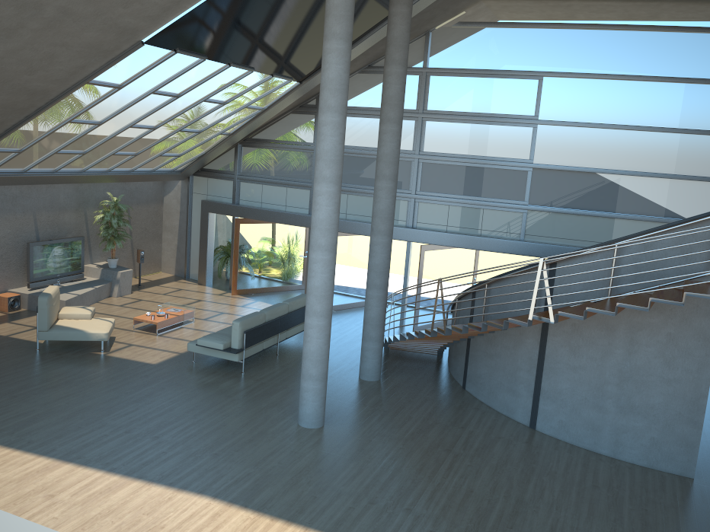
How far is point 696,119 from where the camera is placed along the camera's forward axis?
1325cm

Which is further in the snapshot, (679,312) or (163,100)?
(163,100)

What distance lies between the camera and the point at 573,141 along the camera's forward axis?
13.8 metres

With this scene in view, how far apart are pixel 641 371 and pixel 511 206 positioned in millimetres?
5925

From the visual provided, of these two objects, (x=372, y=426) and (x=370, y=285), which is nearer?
(x=372, y=426)

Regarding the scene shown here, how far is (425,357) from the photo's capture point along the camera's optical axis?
1330 cm

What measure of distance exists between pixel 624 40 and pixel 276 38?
6924 millimetres

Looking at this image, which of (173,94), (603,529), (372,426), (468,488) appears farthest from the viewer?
(173,94)

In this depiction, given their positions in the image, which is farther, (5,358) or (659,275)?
(5,358)

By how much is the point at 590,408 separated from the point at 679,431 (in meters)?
1.14

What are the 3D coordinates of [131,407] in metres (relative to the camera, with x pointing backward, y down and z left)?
(-9.80, 2.06, 3.25)

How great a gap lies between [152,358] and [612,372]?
24.9 ft

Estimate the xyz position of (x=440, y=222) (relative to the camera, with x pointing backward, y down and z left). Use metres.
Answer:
(-14.97, -0.96, -1.90)

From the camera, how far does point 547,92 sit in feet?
45.4

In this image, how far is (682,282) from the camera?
8.70m

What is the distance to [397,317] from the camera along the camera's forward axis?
16.2m

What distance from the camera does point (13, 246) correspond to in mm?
14522

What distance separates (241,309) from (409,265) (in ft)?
13.3

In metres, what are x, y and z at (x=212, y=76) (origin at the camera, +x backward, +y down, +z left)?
(-11.99, -3.38, 2.54)

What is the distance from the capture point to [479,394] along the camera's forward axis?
11195mm

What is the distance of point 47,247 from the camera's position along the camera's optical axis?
14.9 m

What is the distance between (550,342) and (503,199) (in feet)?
17.1

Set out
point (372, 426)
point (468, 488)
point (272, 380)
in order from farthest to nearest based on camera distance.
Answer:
point (272, 380) → point (372, 426) → point (468, 488)
